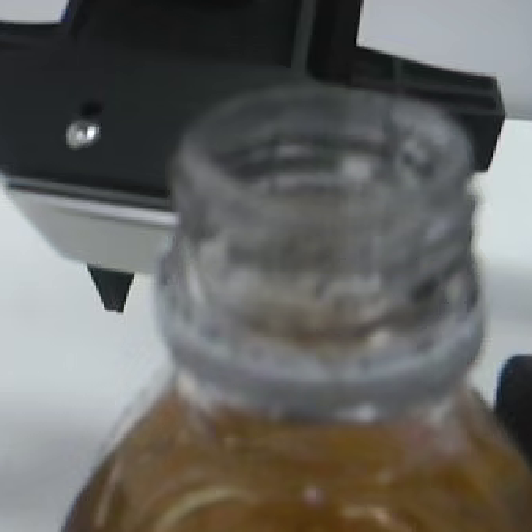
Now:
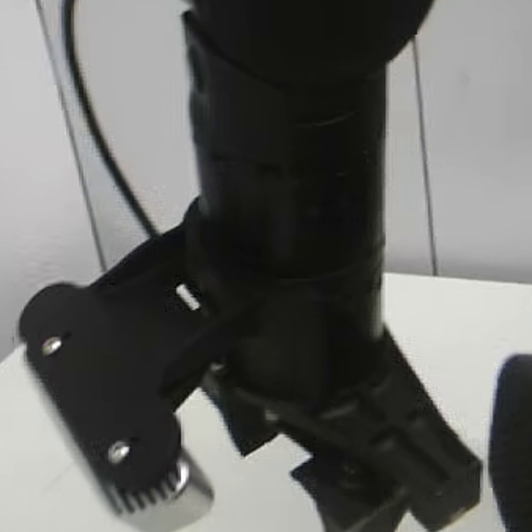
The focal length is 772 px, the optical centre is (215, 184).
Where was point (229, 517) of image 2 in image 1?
[28, 319]
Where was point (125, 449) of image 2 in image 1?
moved
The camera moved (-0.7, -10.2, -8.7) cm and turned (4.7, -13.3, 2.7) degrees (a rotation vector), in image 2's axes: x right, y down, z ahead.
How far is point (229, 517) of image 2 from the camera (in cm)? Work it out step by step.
Same point in image 1: (28, 319)
Lens distortion: small
With the camera's turn undone = (28, 319) rotated by (-4.7, 13.3, -2.7) degrees = (217, 385)
Shift in y = 385 − 517 = -132 px
Pixels from centre = 385 − 184 = 201 px
Depth = (focal length × move down − pixels from centre × move ahead) / shift = (772 × (-10.2) − 201 × (-8.7)) / (-132) = (-7874.4 − (-1748.7)) / (-132) = -6125.7 / (-132) = 46.4 cm
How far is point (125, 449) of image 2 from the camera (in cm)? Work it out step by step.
Same point in image 1: it moved, so can't triangulate
Depth by eye ≈ 20.7 cm
